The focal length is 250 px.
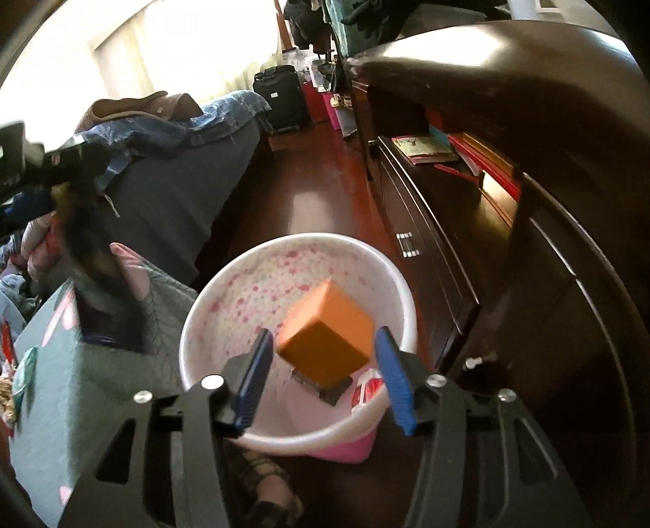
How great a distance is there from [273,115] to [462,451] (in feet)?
8.683

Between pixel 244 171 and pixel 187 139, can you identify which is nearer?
pixel 187 139

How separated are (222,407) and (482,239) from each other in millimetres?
360

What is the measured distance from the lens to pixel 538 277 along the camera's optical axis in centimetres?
12.1

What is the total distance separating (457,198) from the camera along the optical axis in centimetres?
38.0

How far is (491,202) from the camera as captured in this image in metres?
0.352

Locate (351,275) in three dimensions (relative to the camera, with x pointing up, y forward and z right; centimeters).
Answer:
(-0.7, 28.6, 2.9)

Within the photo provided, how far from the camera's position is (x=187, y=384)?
0.173 metres

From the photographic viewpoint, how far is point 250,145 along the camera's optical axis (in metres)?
1.379

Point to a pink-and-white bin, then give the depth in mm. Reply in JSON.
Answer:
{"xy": [243, 291], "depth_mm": 289}

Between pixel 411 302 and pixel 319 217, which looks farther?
pixel 319 217

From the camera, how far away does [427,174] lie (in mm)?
450

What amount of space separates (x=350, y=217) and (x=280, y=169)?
844 mm

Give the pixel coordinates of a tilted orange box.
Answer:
(329, 336)

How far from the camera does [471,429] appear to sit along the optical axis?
61 mm

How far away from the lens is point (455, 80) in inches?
5.83

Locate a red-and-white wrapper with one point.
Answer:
[365, 390]

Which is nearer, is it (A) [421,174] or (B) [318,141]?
(A) [421,174]

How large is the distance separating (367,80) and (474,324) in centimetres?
63.0

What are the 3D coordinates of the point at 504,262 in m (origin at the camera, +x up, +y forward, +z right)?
(0.006, 0.172, 0.152)
